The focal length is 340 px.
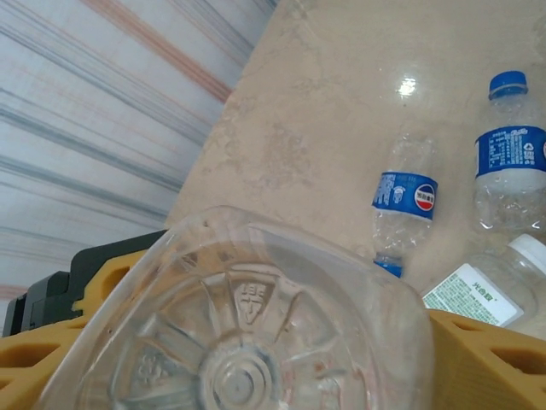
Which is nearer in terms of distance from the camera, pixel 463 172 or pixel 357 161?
pixel 463 172

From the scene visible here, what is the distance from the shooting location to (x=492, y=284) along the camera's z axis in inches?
11.03

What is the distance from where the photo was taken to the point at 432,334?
83mm

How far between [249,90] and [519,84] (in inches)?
16.81

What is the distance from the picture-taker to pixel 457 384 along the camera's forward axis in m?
0.072

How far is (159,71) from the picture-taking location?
627 mm

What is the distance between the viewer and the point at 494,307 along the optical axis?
27.3 centimetres

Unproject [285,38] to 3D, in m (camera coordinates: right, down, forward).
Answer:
(0.026, -0.299, 0.610)

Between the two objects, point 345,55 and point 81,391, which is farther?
point 345,55

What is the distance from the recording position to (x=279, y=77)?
58.7 cm

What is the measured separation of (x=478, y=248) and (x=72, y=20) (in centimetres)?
63.2

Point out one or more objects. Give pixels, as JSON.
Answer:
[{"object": "clear plastic bottle", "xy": [247, 325]}]

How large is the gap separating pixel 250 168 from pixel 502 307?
395mm

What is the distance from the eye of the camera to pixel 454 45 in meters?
0.407

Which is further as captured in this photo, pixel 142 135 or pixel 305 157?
pixel 142 135

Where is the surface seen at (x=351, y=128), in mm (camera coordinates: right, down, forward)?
(112, -102, 463)

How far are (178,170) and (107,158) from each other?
0.149 meters

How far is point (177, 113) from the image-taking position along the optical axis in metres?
0.681
